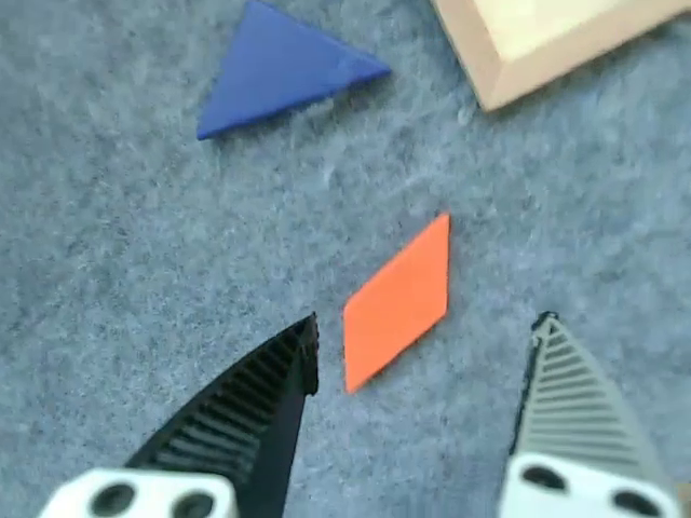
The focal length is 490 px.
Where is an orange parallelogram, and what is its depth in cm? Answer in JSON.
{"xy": [397, 301], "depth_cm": 16.4}
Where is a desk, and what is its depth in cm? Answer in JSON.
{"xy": [129, 270], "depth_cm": 18.6}
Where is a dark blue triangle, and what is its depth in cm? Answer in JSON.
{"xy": [283, 72], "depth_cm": 14.8}
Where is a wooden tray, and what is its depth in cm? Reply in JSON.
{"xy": [519, 66], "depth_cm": 13.9}
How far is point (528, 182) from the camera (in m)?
0.155
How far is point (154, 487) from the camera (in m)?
0.072
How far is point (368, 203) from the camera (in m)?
0.165
